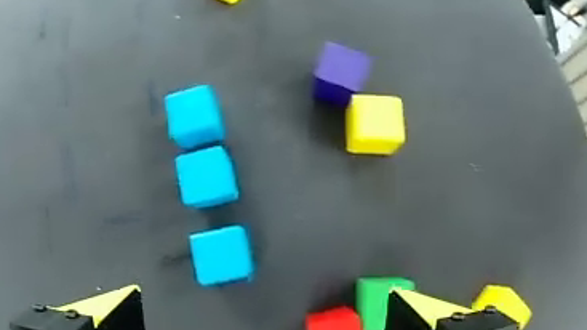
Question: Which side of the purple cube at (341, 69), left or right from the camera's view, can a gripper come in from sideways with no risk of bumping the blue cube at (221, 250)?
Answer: right

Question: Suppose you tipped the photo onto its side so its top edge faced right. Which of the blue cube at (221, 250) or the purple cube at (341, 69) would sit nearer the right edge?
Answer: the purple cube

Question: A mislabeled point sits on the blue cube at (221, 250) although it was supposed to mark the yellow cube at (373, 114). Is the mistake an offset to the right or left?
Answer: left

